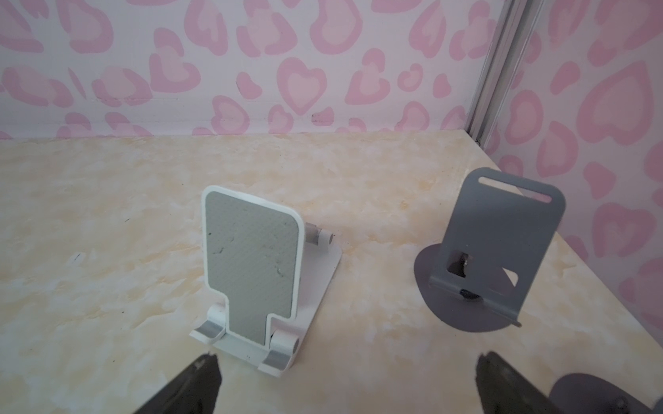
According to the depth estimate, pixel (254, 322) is 170 millimetres from the camera.
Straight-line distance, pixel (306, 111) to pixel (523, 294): 372 millimetres.
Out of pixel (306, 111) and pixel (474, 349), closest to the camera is pixel (474, 349).
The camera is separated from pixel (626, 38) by 252 millimetres.
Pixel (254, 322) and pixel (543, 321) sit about 217 millimetres from each other.
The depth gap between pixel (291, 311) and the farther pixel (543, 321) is 40 millimetres.
